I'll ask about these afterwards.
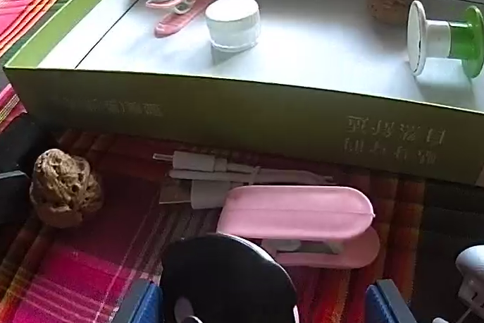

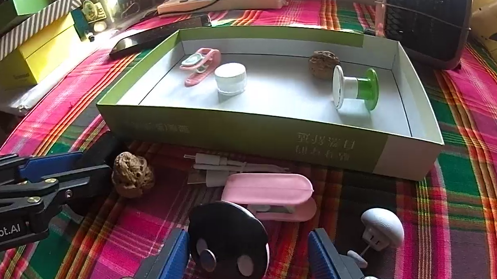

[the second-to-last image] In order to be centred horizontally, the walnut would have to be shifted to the right.
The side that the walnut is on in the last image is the left.
